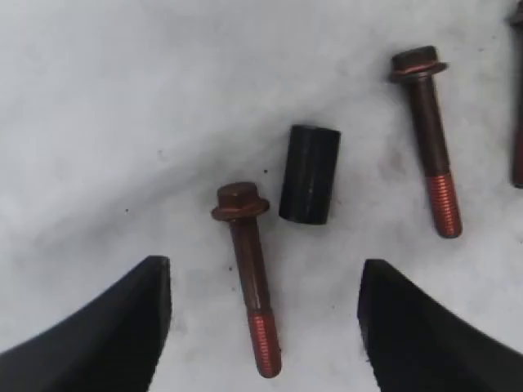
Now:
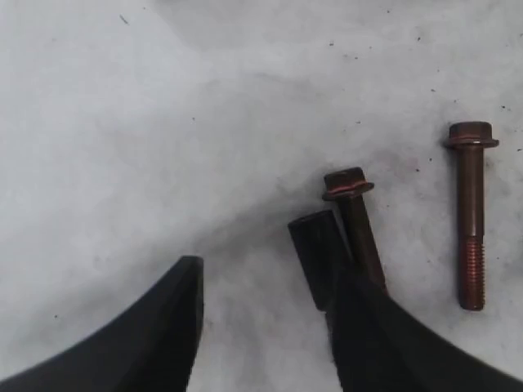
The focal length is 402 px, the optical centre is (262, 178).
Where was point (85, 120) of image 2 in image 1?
out of view
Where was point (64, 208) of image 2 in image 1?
[121, 93]
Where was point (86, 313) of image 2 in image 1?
[156, 201]
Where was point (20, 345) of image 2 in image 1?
[92, 234]
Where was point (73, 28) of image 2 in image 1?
out of view
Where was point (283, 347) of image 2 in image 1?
[348, 229]
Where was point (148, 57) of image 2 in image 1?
out of view
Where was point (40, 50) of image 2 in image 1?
out of view
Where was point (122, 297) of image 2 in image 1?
[190, 185]
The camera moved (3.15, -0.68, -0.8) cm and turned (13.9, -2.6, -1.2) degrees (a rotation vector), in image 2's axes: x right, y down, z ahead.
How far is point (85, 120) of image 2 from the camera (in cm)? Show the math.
In image 1: out of view, so can't triangulate
Depth ≈ 15.3 cm
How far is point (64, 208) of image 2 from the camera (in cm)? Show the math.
In image 1: (121, 93)
Lens distortion: small
With the camera's turn undone = (121, 93) rotated by (-13.9, 2.6, 1.2) degrees = (145, 190)
Disparity in x = 145 - 64 = 81 px
Pixels from centre = 145 - 262 = -117 px
Depth = (focal length · move right - pixels from centre · move ahead) / disparity = (402 · 3.15 - (-117) · (-0.8)) / 81 = (1266.3 - 93.6) / 81 = 1172.7 / 81 = 14.5 cm
